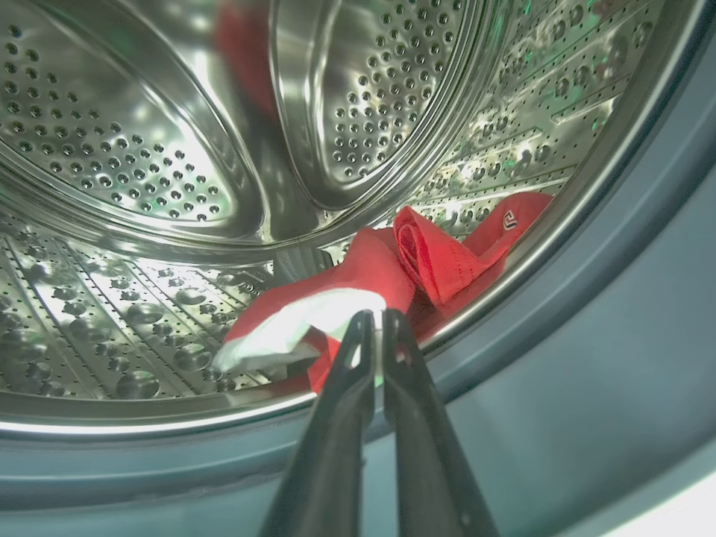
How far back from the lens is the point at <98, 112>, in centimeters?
32.4 cm

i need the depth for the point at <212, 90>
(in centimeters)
32.8 cm

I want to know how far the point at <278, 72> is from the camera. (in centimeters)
32.3 cm

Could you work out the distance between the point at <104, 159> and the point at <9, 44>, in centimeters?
10.2 cm

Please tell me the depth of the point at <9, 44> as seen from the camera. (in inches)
11.1 in

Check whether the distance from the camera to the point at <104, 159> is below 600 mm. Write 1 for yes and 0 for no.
1

